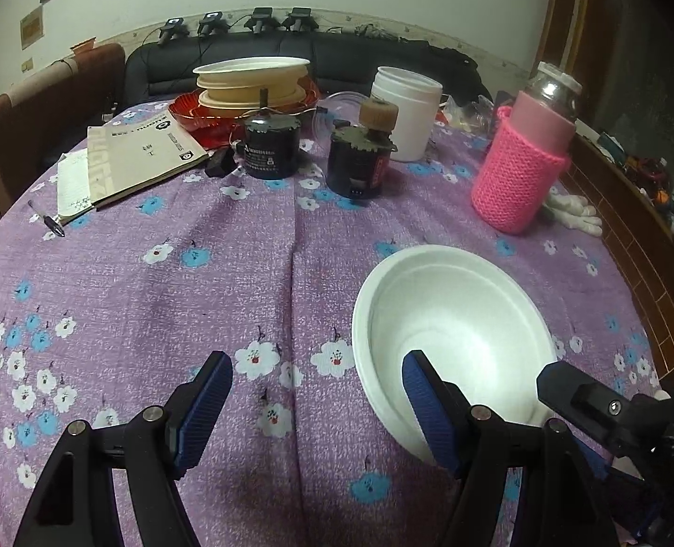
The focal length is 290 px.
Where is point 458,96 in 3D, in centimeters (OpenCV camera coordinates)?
(58.2, -82.6, 109.5)

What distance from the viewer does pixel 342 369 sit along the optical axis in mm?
157

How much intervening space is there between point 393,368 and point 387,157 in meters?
0.18

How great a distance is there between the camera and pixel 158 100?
0.97 metres

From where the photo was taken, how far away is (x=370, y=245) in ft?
0.74

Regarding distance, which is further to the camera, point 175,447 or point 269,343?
point 269,343

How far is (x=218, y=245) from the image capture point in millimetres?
202

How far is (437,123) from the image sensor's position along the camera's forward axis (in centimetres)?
46.6

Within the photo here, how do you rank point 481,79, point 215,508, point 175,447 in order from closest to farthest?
point 175,447 → point 215,508 → point 481,79

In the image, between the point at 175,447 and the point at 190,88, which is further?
the point at 190,88

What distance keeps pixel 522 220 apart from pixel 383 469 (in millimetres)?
271

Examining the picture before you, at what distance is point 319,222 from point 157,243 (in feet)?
0.44

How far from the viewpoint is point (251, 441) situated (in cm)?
12.4

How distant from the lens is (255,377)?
146 millimetres

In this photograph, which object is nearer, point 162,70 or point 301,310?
point 301,310

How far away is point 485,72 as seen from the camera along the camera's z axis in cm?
115.7

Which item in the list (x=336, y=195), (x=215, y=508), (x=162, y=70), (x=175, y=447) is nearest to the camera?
(x=175, y=447)

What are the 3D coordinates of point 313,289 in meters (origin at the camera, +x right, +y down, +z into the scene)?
(-0.015, 0.010, 0.190)

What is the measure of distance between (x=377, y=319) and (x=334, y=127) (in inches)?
7.86

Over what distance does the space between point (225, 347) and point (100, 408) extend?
9.1 cm

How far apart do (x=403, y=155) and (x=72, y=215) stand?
0.39 metres

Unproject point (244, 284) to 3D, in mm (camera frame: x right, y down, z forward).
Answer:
(-61, 7, 183)

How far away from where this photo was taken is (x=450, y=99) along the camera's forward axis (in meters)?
0.99
